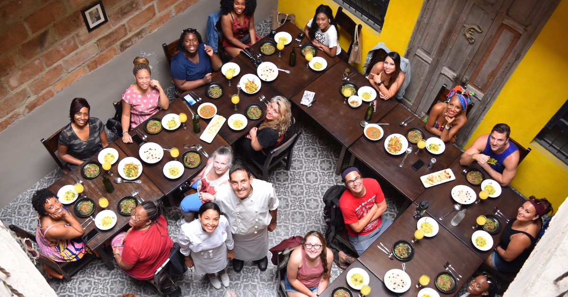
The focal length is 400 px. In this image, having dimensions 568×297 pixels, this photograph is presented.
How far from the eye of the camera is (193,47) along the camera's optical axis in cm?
539

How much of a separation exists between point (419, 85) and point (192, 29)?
3385mm

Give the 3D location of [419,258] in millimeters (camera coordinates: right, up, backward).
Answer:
(1415, -1155, -4215)

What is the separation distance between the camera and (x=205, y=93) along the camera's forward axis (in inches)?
209

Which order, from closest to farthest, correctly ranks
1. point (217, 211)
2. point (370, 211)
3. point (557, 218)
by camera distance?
1. point (557, 218)
2. point (217, 211)
3. point (370, 211)

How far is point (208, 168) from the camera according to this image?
14.5 feet

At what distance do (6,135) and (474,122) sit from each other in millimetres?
5975

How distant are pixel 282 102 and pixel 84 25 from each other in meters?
2.62

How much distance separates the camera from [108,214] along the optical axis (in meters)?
4.30

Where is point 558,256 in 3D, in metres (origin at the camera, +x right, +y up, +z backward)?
(1.37, -0.54, -2.01)

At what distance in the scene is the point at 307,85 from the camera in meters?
5.55

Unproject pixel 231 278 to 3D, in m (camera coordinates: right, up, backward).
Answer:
(-0.64, -1.57, -4.85)

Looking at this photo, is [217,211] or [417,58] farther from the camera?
[417,58]

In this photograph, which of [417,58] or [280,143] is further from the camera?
[417,58]

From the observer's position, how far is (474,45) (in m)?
5.02

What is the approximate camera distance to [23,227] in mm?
5145

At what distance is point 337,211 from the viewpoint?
14.6 feet

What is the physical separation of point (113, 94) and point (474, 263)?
5.10 m

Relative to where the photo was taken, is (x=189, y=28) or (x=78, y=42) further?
(x=189, y=28)

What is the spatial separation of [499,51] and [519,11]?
53 cm

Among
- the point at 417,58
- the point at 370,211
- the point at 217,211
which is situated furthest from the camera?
the point at 417,58

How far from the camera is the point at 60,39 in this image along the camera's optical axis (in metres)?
4.75

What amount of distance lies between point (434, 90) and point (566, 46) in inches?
72.1
